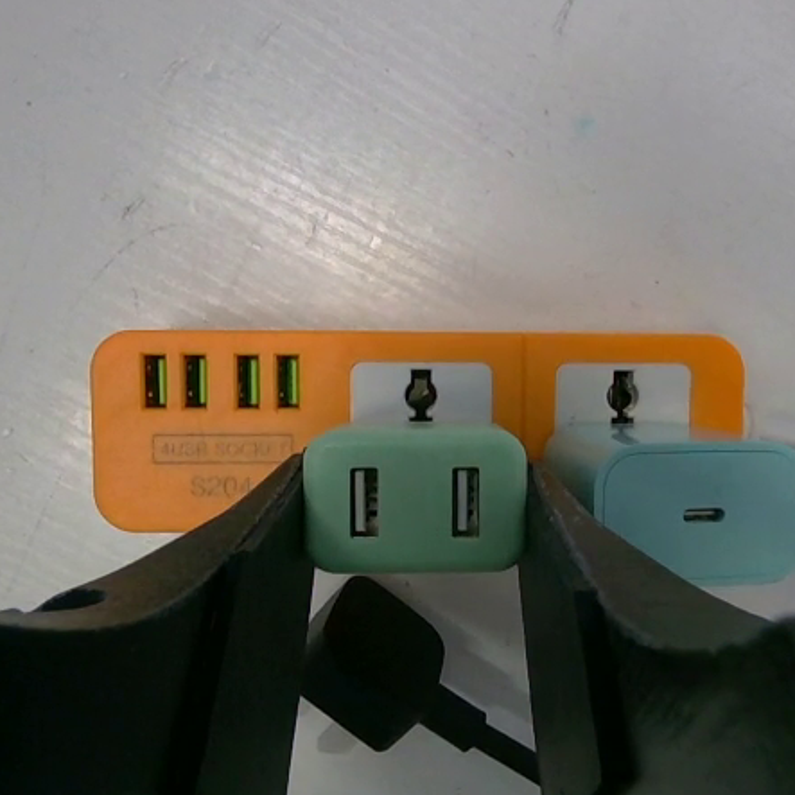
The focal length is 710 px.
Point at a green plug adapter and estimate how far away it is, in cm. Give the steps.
Position in the image: (408, 496)
Edge pixels: (306, 499), (525, 495)
Size in pixels = sqrt((525 - 306)**2 + (499 - 495)**2) = 219 px
Physical size ~ 3.9 cm
Distance from the camera = focal length * physical size / size in pixels = 710 * 3.9 / 219 = 12.6 cm
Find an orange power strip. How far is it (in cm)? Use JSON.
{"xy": [200, 413], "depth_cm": 16.6}
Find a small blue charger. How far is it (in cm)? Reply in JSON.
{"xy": [715, 508], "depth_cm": 13.2}
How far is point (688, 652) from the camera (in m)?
0.044
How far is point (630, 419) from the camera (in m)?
0.169
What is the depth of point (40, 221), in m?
0.190
